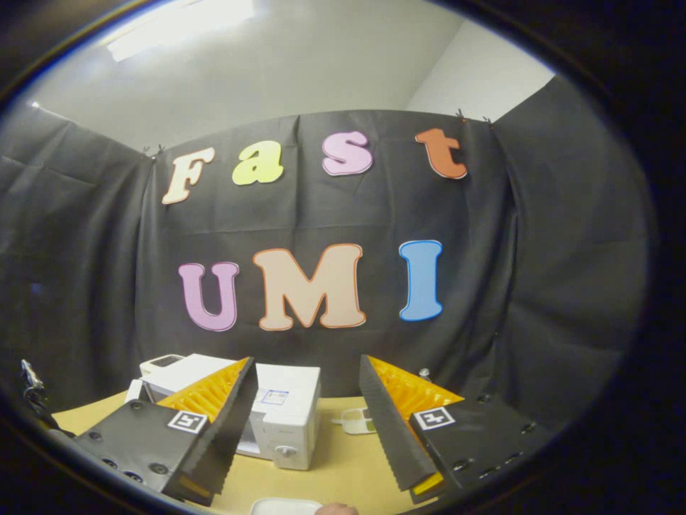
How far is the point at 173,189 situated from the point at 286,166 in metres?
0.588

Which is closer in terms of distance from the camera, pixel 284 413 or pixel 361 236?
pixel 284 413

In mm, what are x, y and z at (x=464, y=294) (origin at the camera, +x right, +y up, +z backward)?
(448, -145, -738)

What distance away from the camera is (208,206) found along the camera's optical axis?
31.63 inches

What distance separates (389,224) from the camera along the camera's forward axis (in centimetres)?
77.4

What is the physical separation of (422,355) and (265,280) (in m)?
0.650

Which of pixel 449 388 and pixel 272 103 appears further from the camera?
pixel 272 103

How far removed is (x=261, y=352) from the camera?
2.436ft

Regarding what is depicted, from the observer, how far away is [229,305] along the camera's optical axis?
75.8 cm

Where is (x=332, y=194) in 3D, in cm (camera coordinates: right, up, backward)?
(-3.2, 25.8, -79.1)

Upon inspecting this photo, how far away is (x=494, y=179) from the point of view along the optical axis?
0.763 meters

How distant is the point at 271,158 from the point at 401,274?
0.708 metres

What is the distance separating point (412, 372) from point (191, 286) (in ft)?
3.103

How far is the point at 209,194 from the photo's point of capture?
81.0cm

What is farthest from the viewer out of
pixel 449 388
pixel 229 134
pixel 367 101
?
pixel 367 101

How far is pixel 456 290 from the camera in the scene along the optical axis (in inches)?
29.42

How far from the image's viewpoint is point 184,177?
828 millimetres

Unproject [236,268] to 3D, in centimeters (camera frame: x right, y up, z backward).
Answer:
(-38.9, -4.6, -76.8)

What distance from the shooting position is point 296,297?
75.7 cm

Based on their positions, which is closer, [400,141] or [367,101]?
[400,141]

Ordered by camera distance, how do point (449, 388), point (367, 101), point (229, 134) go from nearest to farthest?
point (449, 388)
point (229, 134)
point (367, 101)

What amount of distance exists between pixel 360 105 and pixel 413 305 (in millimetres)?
2043

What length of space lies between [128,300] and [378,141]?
145.2 centimetres
